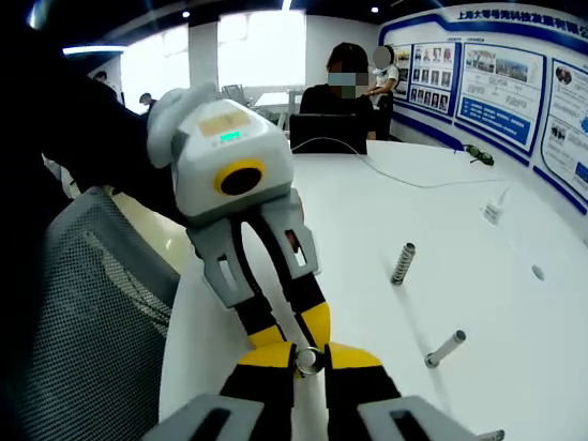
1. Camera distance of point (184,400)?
13.8 cm
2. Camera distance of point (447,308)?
20.7 cm
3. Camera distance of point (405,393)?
13.9 cm
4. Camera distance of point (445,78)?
201.5 cm
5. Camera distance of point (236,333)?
20.3 cm
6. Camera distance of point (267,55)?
353.4 cm
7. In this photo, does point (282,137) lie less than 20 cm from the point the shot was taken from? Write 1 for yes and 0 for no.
1
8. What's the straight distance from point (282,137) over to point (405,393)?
22.3 cm
